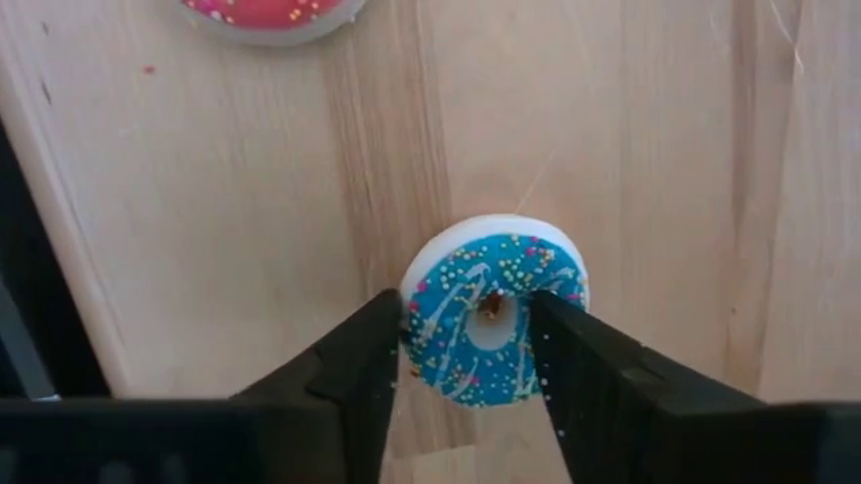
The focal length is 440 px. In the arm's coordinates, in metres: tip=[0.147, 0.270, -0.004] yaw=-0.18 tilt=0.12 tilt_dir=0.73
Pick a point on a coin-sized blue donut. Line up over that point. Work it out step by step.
Coin-sized blue donut: at (494, 316)
Where the gripper would land: (473, 314)
Error right in the picture ≈ 0.005 m
Error up in the picture ≈ 0.002 m
Picture right, in the arm's axes = (cos(yaw), sin(yaw)) = (cos(-0.18), sin(-0.18)) = (0.984, -0.179)
Picture up, in the arm's axes = (-sin(yaw), cos(yaw)) = (0.179, 0.984)
Move = error right · picture right + error up · picture up = 0.005 · (0.984, -0.179) + 0.002 · (0.179, 0.984) = (0.005, 0.001) m
Goal = tip + move = (0.147, 0.270) + (0.005, 0.001) = (0.152, 0.271) m
Length of the move = √(0.005² + 0.001²) = 0.005 m
Lined up before the move (within 0.02 m)? 0.005 < 0.02, so yes
